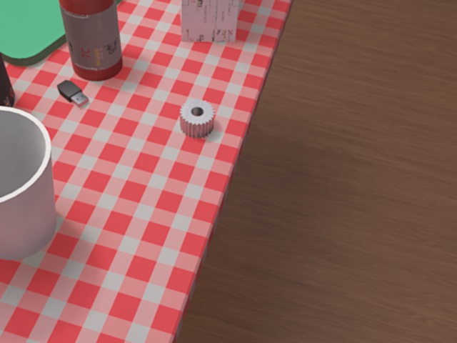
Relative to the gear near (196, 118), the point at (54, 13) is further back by 3.8 inches.
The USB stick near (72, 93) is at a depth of 20.6 inches.
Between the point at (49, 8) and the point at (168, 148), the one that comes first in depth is the point at (168, 148).
